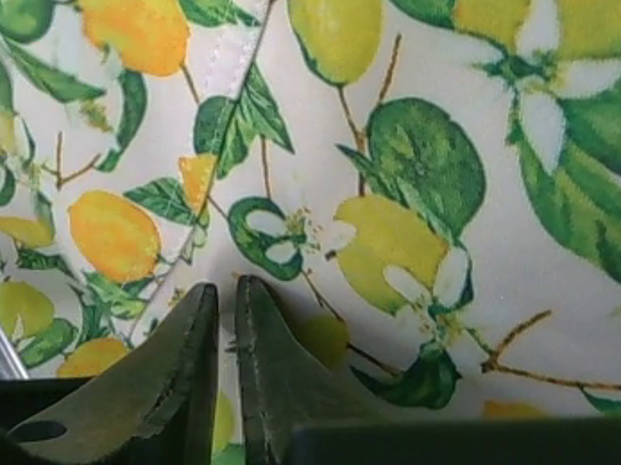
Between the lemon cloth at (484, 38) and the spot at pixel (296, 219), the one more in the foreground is the lemon cloth at (484, 38).
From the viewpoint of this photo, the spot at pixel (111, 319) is 18.6 cm away.
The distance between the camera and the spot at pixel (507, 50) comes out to 8.2 cm.
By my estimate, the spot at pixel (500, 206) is 9.1 cm from the camera.
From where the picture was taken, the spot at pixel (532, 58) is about 8.0 cm away.
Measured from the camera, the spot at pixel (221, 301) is 14.8 cm away.
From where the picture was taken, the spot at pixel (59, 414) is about 7.9 cm away.
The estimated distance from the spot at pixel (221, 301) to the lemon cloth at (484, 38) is 8.4 cm.
